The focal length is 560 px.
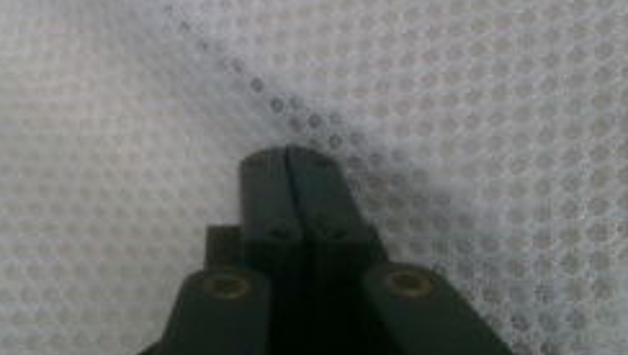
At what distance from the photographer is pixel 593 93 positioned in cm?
10.4

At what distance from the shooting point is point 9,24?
0.126m

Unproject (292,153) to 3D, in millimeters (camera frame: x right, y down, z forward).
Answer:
(-4, -4, 99)

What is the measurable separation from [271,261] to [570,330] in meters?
0.051

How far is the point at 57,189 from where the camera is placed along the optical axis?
0.109m

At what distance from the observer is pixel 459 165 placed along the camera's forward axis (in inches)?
4.00

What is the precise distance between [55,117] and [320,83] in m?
0.059

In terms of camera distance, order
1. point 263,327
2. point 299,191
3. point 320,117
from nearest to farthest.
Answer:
point 263,327
point 299,191
point 320,117

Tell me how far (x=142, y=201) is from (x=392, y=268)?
5.7cm

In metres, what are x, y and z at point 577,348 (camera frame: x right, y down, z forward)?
(0.041, 0.027, 0.096)

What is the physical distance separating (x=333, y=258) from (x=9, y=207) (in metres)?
0.069

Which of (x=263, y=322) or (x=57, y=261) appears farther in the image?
(x=57, y=261)

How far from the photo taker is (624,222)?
0.322ft

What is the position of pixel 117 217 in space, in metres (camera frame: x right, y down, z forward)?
(-0.039, 0.008, 0.107)

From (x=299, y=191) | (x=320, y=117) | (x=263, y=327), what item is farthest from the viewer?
(x=320, y=117)

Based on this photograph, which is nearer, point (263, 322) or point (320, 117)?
point (263, 322)

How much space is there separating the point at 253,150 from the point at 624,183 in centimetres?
6.4

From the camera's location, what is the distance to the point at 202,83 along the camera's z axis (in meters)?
0.117

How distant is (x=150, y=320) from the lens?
0.322 feet

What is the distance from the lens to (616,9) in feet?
0.334

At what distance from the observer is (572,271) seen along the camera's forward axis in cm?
9.7
